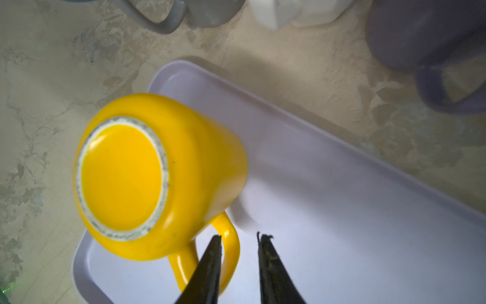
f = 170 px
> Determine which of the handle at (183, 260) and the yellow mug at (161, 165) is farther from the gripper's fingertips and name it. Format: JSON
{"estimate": "yellow mug"}
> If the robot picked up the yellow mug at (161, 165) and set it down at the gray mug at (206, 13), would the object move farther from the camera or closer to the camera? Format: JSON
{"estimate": "farther"}
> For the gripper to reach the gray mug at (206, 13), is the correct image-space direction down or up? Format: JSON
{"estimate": "up"}
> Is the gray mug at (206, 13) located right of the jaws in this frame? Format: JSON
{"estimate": false}
